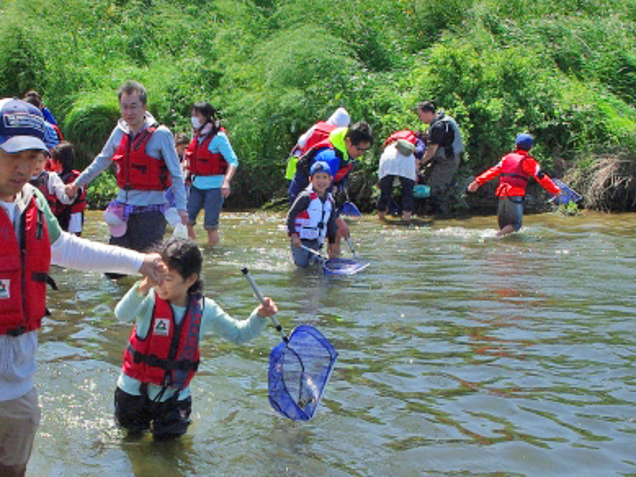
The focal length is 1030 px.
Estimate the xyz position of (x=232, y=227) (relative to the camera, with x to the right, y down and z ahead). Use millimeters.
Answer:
(-1371, -170, 16529)

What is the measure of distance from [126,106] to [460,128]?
10.5 metres

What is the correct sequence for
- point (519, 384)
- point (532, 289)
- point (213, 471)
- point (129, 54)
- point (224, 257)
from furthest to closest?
point (129, 54) → point (224, 257) → point (532, 289) → point (519, 384) → point (213, 471)

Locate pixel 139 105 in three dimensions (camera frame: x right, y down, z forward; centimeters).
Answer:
(-162, -121, 934)

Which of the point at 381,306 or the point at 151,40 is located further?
the point at 151,40

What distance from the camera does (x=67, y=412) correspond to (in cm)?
648

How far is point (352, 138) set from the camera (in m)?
12.4

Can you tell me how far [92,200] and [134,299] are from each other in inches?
528

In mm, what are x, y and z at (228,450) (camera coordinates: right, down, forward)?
(-518, 1223, 5873)

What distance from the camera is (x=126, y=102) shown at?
366 inches

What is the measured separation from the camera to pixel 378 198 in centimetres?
1830

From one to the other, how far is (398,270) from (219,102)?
917 cm

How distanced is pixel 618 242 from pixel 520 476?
983 cm

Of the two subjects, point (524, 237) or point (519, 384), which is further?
point (524, 237)

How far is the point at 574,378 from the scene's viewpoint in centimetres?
760

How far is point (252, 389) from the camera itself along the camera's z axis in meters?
7.14

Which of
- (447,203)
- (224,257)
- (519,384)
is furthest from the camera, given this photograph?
(447,203)

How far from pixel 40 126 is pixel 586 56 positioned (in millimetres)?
19029

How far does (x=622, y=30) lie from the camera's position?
22.5 m

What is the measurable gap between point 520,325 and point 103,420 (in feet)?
14.2

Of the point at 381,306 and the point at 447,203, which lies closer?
the point at 381,306

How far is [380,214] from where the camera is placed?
18081 mm

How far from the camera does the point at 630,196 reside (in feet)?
61.6
